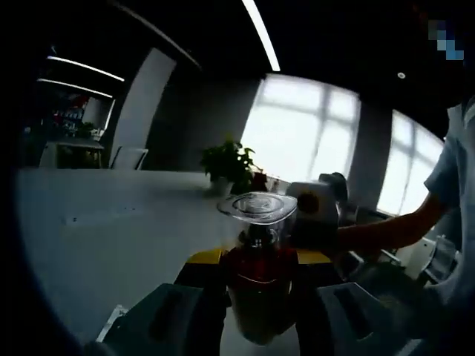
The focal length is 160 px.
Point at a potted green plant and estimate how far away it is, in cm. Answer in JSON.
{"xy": [228, 163], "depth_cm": 91.3}
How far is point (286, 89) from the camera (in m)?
2.189
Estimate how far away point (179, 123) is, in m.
2.525
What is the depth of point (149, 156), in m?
2.696
